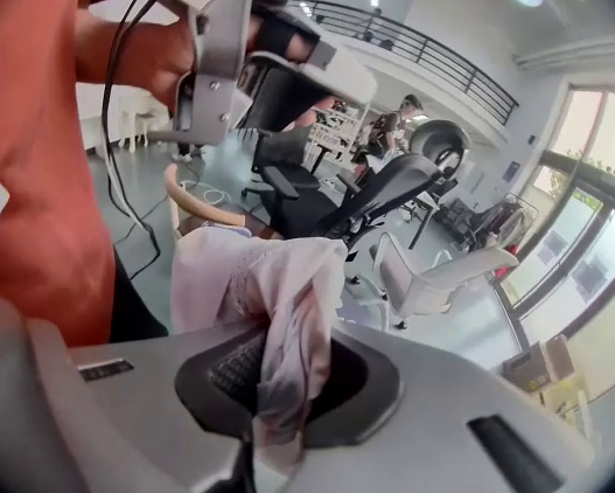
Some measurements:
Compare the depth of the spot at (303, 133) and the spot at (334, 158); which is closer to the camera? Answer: The spot at (303, 133)
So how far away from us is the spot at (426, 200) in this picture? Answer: 1.45 metres
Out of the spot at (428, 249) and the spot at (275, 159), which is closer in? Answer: The spot at (275, 159)
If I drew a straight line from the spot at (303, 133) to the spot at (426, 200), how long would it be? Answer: 1.36 metres
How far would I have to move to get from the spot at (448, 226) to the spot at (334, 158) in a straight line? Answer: 3.84 metres
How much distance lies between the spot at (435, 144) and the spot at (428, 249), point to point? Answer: 2.78 metres
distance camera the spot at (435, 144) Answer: 0.48 metres
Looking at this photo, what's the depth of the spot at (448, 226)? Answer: 4.02 metres
